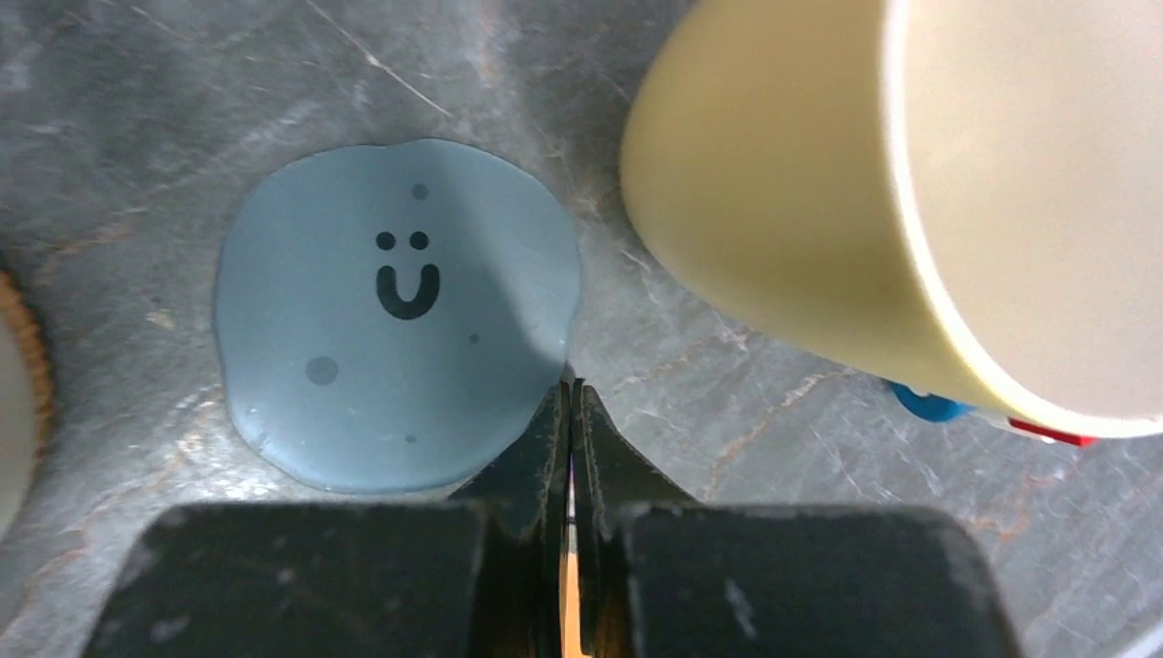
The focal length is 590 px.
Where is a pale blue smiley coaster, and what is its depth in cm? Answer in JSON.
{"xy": [398, 295], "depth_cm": 13.8}
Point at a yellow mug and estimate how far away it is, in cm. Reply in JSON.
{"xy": [894, 151], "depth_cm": 5.3}
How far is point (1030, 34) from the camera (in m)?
0.101
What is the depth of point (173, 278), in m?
0.127
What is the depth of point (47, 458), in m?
0.125
